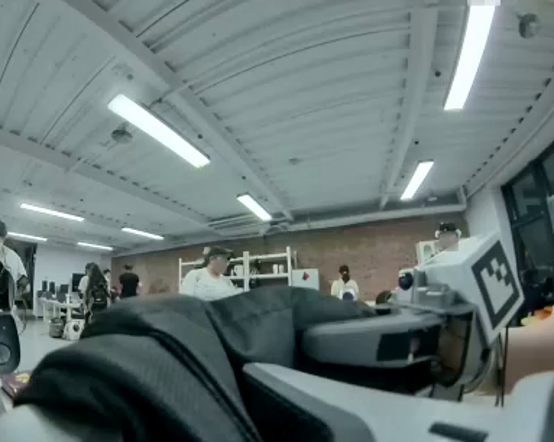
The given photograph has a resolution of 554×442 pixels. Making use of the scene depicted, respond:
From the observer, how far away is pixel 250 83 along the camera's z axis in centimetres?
188.5

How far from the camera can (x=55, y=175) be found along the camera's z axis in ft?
7.706

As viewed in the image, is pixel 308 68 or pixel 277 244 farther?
pixel 277 244

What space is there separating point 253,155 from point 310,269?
2562 millimetres

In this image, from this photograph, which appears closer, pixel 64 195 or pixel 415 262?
pixel 64 195

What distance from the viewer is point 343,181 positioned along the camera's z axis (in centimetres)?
389.6

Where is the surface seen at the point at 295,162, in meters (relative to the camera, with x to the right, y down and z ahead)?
(0.284, -0.854, 3.246)

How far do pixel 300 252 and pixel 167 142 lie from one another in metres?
3.719

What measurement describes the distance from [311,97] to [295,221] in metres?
3.102

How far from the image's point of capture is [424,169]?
9.542 feet

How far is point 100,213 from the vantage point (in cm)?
392.0

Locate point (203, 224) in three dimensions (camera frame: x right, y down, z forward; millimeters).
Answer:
(-1665, 56, 4782)

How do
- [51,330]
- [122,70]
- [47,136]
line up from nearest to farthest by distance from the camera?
[122,70]
[47,136]
[51,330]

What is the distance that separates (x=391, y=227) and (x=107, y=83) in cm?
536.9

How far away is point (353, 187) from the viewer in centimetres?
412.0

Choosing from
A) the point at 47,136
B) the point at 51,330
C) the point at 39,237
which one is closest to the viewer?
the point at 47,136

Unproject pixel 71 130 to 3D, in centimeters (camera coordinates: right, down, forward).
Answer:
(-223.6, -116.1, 176.9)

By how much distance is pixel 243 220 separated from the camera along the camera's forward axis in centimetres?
488.0

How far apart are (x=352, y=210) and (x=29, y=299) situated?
27.539ft

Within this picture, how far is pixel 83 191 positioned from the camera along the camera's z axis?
9.750 feet

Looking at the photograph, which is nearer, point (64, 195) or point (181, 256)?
point (64, 195)

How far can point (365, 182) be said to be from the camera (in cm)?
398.4

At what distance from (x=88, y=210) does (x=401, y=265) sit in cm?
690.9
